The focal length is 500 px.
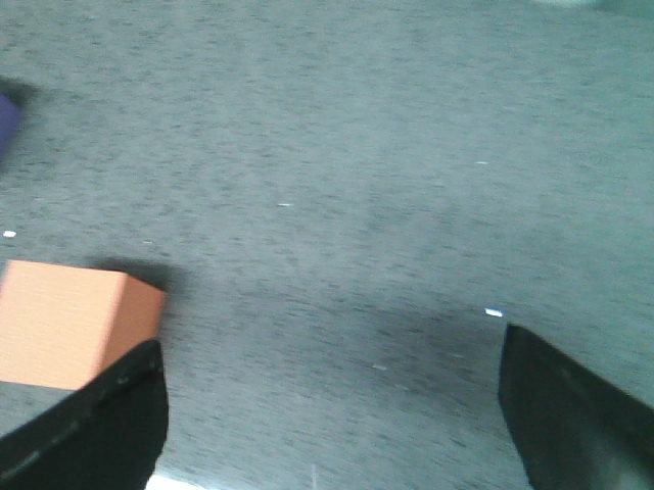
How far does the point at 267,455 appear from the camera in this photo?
11.35 inches

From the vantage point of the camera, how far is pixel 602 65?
1.195 ft

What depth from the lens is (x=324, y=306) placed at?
0.31 metres

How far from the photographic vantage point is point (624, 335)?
0.31m

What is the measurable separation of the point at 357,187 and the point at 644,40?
24.1 centimetres

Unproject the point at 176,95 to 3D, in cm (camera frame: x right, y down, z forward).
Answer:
(-10.5, -9.8, 35.9)

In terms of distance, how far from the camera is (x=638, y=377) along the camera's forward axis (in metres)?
0.30

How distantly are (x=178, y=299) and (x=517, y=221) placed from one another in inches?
8.80

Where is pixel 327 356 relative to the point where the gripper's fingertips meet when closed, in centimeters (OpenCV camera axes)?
(-0.1, 4.3, 18.8)

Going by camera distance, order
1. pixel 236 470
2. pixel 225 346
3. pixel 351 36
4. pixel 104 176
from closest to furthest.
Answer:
1. pixel 236 470
2. pixel 225 346
3. pixel 104 176
4. pixel 351 36

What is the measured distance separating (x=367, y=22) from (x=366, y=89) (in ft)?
0.18

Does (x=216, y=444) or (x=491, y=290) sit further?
(x=491, y=290)

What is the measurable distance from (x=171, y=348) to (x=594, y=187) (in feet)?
0.96

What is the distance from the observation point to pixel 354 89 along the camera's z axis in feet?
1.18

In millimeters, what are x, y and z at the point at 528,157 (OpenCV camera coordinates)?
(139, -51, 343)

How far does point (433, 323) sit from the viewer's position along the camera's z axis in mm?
310

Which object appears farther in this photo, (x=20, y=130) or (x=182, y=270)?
(x=20, y=130)

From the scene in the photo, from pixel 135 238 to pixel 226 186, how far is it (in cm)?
6.7

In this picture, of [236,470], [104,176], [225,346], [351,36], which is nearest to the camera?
[236,470]

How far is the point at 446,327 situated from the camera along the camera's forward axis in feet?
1.01

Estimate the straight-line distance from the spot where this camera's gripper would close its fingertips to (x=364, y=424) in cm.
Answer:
19.4

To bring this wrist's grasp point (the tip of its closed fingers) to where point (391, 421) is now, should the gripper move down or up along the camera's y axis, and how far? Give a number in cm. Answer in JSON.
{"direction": "down", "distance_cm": 7.7}

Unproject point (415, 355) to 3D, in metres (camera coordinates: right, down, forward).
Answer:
(0.055, 0.074, 0.304)

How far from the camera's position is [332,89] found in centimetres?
36.0

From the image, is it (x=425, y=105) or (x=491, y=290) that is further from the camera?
(x=425, y=105)

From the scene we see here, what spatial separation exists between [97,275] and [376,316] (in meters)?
0.16

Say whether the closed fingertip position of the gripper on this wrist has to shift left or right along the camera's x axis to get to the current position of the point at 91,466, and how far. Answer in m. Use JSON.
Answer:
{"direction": "left", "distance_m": 0.040}
